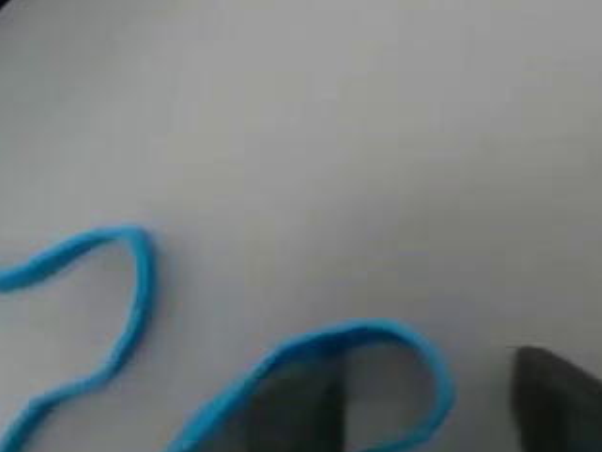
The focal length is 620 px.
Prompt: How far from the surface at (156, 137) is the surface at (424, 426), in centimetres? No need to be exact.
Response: My estimate is 7 cm.

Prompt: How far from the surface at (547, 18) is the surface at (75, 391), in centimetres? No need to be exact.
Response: My estimate is 10 cm.

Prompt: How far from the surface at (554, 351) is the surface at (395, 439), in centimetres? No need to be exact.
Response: My estimate is 3 cm.

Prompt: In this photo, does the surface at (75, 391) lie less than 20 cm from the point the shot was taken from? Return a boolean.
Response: true

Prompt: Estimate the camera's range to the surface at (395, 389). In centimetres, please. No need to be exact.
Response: I'd estimate 10 cm.

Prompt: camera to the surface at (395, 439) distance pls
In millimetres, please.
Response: Somewhere near 100 mm.

